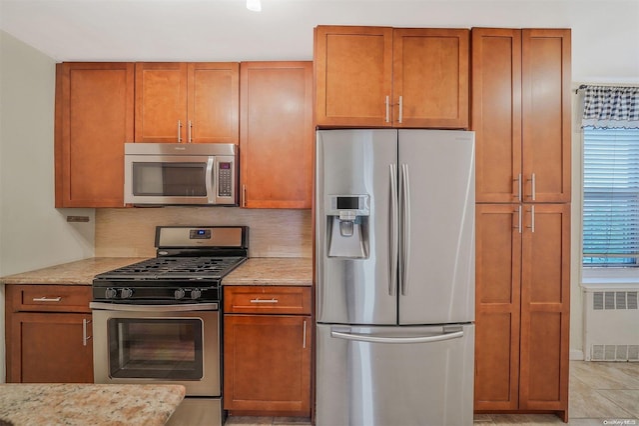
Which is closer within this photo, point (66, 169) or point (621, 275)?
point (66, 169)

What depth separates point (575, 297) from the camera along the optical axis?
278cm

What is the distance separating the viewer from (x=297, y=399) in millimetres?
1921

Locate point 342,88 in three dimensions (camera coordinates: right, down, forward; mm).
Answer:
(140, -740, 1873)

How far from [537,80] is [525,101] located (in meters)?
0.15

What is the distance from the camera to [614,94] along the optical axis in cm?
269

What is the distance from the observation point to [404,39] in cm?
189

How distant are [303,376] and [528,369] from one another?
4.56 ft

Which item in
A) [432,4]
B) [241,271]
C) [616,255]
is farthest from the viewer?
[616,255]

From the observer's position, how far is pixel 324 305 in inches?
70.2

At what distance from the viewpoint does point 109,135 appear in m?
2.32

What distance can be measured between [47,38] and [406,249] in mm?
2613

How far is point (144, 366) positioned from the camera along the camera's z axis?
187 centimetres

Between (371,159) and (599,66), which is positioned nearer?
(371,159)

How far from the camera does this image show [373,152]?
175cm

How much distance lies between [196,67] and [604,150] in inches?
140

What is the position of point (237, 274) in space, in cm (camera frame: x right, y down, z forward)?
(-53, 39, 202)

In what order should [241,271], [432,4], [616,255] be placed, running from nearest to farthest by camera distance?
[432,4] → [241,271] → [616,255]

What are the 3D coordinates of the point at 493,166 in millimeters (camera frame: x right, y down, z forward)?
(1069, -285, 1930)

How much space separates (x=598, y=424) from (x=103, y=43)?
4049 mm

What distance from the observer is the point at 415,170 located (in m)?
1.76

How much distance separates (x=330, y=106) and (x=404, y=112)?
1.46ft

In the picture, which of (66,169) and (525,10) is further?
(66,169)
